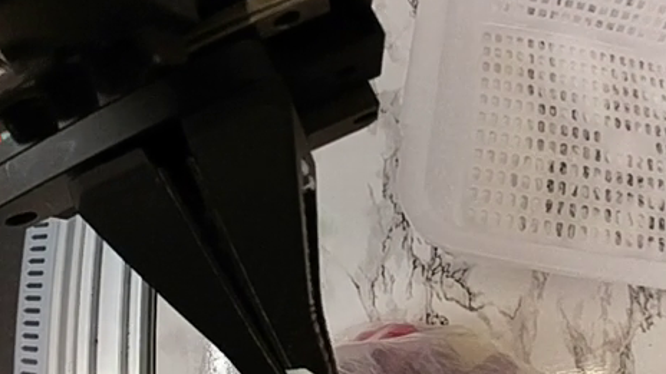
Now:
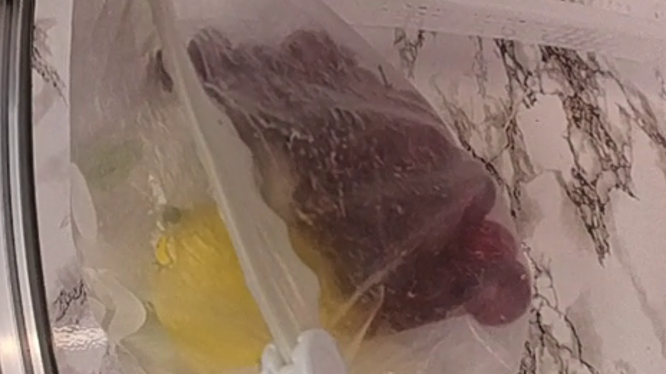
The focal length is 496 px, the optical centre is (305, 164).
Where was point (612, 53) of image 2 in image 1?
out of view
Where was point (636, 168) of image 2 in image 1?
out of view
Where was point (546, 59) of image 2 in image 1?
out of view
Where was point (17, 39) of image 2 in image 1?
hidden
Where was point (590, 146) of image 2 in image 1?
out of view
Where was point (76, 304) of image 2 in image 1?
out of view
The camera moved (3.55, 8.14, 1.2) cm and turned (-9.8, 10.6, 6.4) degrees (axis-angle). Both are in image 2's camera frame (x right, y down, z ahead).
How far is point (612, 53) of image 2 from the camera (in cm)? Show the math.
In image 1: out of view, so can't triangulate
Depth ≈ 32.9 cm
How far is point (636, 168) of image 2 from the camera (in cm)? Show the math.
In image 1: out of view, so can't triangulate
Depth ≈ 31.1 cm
